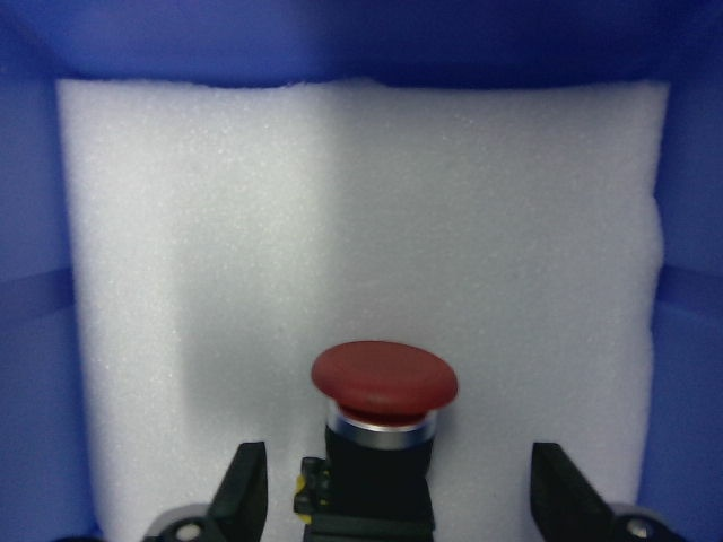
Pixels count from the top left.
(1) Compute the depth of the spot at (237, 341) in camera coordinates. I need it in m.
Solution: 0.163 metres or so.
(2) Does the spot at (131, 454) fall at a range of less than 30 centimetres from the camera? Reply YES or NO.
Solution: YES
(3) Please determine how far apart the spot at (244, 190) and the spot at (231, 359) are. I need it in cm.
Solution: 5.3 centimetres
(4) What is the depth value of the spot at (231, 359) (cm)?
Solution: About 16.4 centimetres.
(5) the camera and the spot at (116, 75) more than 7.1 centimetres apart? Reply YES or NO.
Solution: YES
